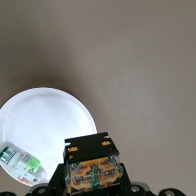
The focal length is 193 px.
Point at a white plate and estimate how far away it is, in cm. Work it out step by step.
Location: (43, 119)
Edge pixels: (2, 167), (72, 96)
Apparent size = sqrt((72 - 2)^2 + (167 - 96)^2) = 100 px
True size: about 17.7 cm
Distance = focal length * true size / apparent size = 193 * 17.7 / 100 = 34.2 cm
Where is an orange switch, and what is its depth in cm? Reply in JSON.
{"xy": [93, 169], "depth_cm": 12.4}
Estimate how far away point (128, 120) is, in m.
0.361
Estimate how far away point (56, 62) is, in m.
0.341
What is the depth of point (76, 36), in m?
0.337
